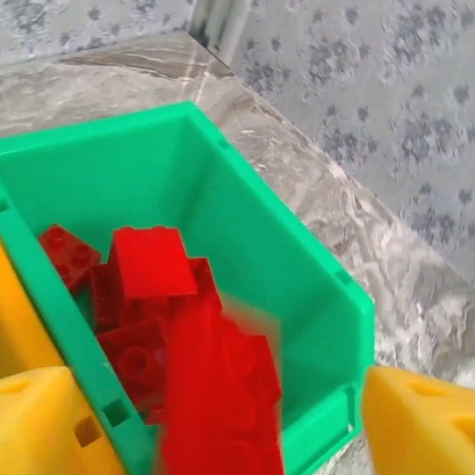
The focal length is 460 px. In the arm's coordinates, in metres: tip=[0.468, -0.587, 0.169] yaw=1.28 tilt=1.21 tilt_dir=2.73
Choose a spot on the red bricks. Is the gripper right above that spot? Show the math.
Red bricks: at (150, 261)
Where the gripper would land: (159, 464)
Error right in the picture ≈ -0.008 m
Error up in the picture ≈ 0.086 m
Picture right, in the arm's axes = (cos(yaw), sin(yaw)) = (cos(1.28), sin(1.28)) = (0.287, 0.958)
Picture up, in the arm's axes = (-sin(yaw), cos(yaw)) = (-0.958, 0.287)
Move = error right × picture right + error up × picture up = -0.008 × (0.287, 0.958) + 0.086 × (-0.958, 0.287) = (-0.085, 0.017) m
Goal = tip + move = (0.468, -0.587) + (-0.085, 0.017) = (0.383, -0.570) m
Length of the move = √((-0.085)² + 0.017²) = 0.087 m
Lined up (within 0.02 m)? 0.087 ≥ 0.02, so no
